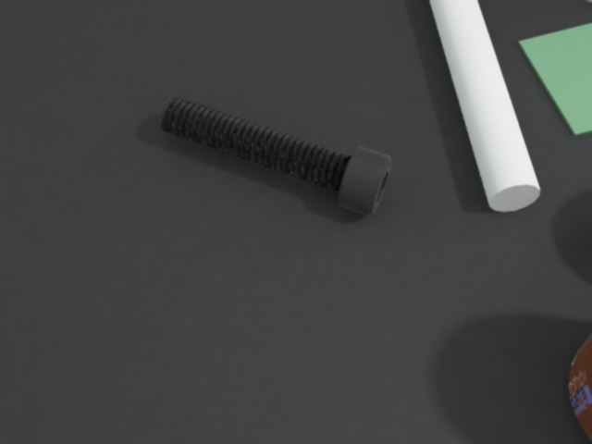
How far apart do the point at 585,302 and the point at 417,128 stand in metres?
0.12

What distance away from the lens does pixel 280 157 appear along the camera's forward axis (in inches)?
15.82

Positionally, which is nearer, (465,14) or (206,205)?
(206,205)

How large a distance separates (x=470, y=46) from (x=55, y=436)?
28.2 cm

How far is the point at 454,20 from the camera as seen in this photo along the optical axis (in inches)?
17.45

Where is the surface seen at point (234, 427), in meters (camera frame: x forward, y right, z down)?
(0.354, -0.027, 0.090)

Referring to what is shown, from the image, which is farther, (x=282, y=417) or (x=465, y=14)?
(x=465, y=14)

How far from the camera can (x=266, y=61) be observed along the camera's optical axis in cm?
45.9

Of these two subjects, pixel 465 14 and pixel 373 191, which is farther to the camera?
pixel 465 14

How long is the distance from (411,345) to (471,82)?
0.469ft

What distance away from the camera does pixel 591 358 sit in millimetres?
330

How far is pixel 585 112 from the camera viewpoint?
1.437ft

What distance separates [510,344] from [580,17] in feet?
0.71

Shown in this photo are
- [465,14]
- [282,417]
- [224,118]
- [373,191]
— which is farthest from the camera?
[465,14]

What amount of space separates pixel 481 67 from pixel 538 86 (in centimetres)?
4.6

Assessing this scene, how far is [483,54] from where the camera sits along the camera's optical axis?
0.43m

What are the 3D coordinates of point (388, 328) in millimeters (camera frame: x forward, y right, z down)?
(377, 43, 50)

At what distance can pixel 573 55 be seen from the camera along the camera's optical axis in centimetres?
45.9

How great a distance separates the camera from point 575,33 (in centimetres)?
46.7

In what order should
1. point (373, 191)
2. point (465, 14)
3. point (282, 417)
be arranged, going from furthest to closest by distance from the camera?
point (465, 14) → point (373, 191) → point (282, 417)

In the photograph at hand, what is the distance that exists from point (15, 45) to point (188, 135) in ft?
0.43

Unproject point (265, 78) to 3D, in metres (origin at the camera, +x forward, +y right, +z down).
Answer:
(0.453, -0.017, -0.080)

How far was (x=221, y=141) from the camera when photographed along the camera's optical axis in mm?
408
